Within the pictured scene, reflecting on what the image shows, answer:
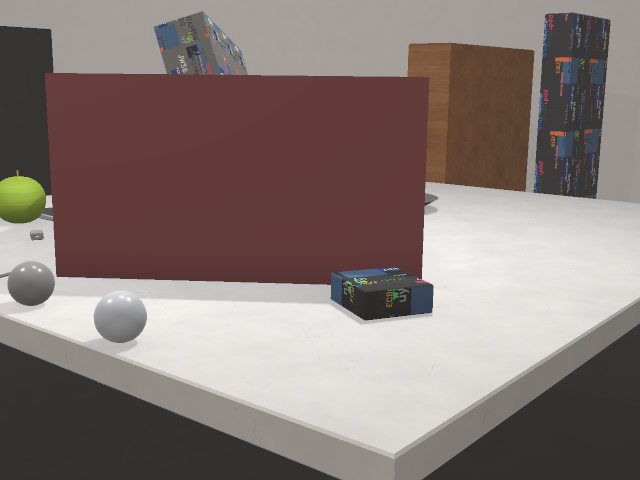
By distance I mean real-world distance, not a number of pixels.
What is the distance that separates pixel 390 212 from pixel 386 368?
0.852 feet

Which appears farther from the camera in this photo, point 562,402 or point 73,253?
point 562,402

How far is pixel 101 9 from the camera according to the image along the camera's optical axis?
373.8 cm

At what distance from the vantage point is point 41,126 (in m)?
3.342

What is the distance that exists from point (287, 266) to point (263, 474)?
37.14 inches

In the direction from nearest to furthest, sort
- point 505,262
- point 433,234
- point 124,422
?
point 505,262 → point 433,234 → point 124,422

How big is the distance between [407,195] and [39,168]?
2.860m

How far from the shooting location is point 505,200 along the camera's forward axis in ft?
4.826

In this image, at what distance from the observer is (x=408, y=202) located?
2.700ft

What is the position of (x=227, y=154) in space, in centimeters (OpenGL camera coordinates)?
(-9.7, 9.0, -82.7)

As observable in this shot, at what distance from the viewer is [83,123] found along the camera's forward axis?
0.831 meters

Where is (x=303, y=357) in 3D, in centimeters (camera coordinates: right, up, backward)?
(-1.3, -9.3, -62.3)

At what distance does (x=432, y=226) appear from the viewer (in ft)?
3.926

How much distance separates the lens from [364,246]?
836 mm

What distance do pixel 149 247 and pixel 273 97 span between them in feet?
0.692

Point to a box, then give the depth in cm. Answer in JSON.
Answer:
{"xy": [381, 293], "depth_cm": 72.1}

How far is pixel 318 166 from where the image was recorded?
822 millimetres

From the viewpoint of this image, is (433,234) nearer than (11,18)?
Yes
